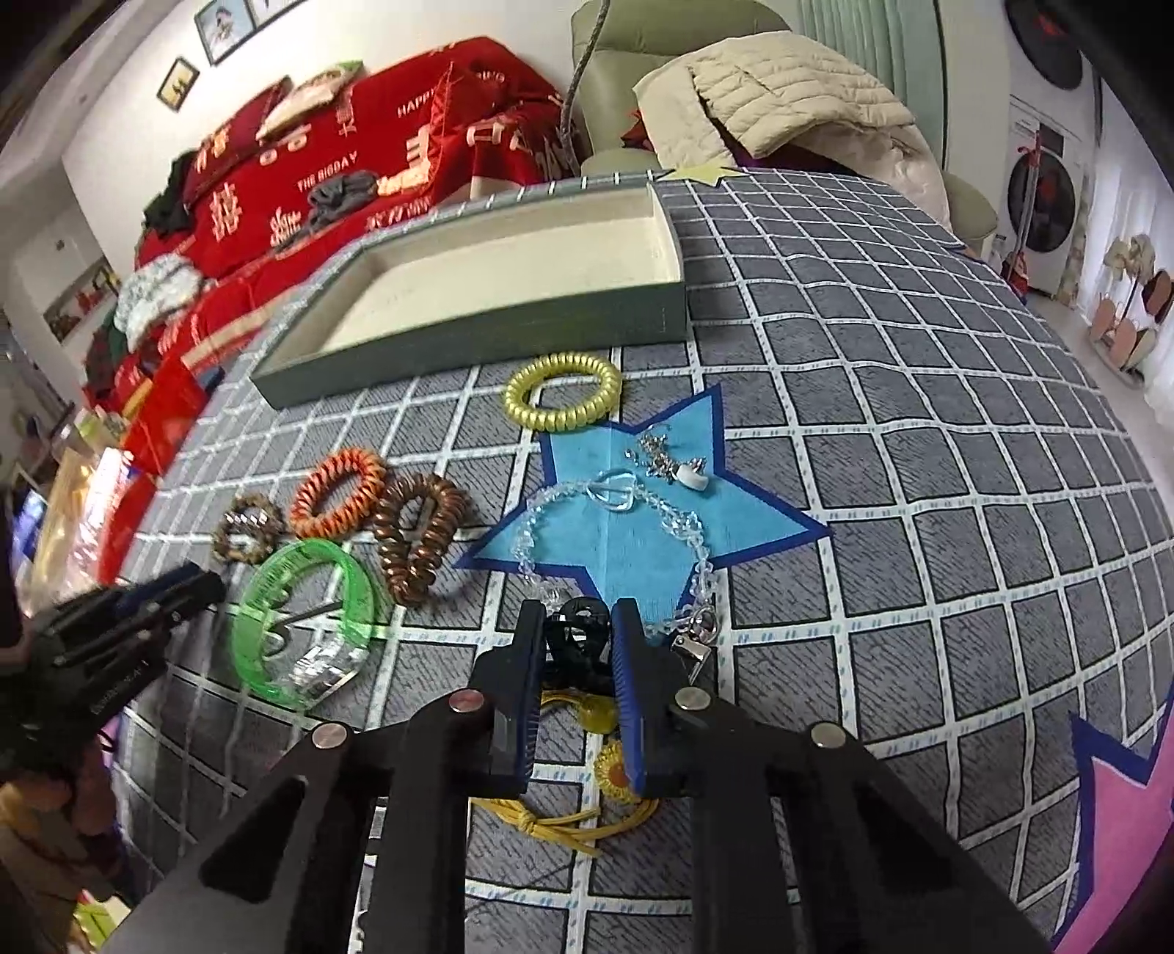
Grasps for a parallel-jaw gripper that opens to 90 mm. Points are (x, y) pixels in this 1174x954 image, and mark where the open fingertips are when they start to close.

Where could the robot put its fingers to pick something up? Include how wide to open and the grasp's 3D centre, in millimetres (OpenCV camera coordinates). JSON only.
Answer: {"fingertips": [[367, 539], [482, 538]], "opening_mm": 56, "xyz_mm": [-62, 15, 173]}

